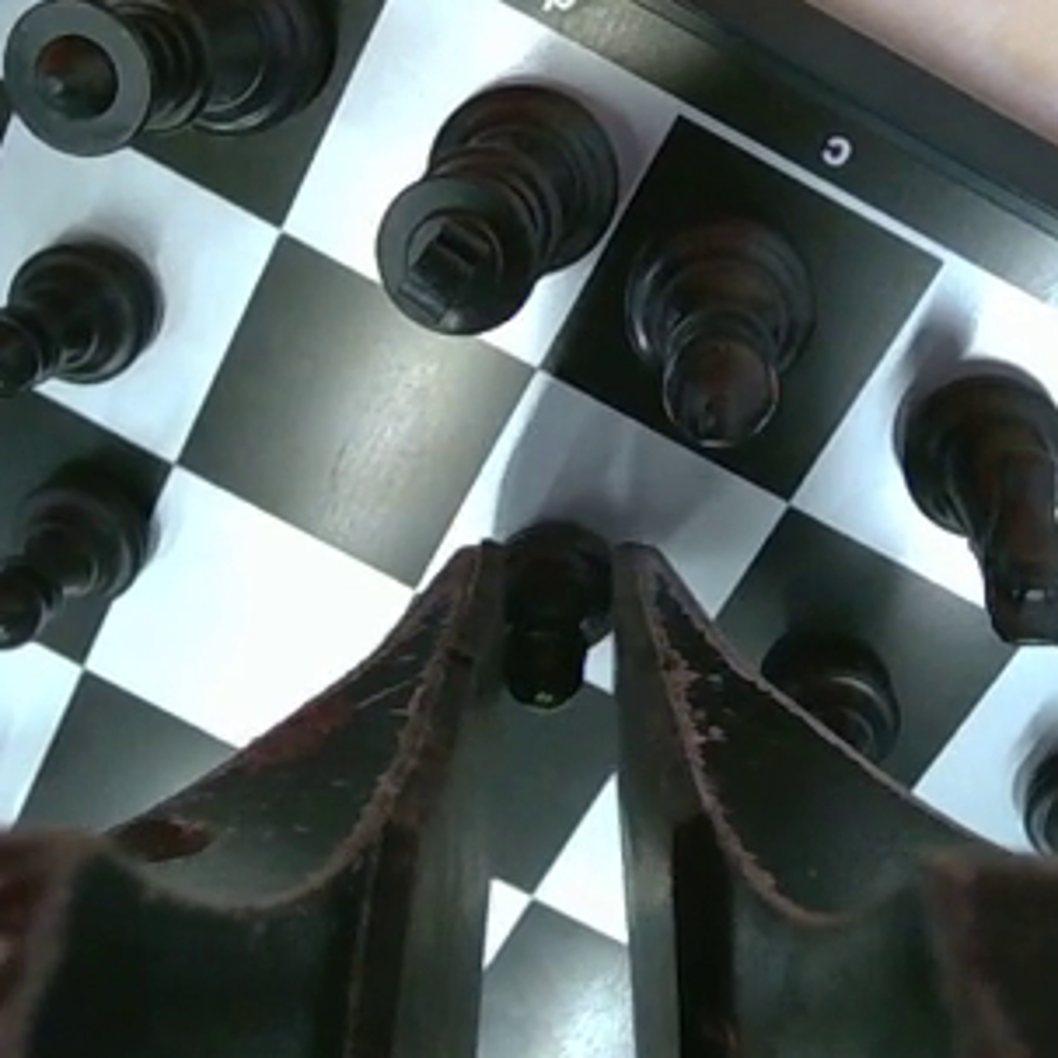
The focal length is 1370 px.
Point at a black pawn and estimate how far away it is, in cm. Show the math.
Pixel: (553, 623)
Edge pixels: (556, 522), (556, 707)
Apparent span = 707 - 522 = 185 px
True span ≈ 2.1 cm
Distance from the camera = focal length * true span / apparent span = 1370 * 2.1 / 185 = 15.6 cm
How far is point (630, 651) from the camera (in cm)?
13.0
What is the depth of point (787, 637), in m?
0.157
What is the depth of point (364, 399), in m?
0.153
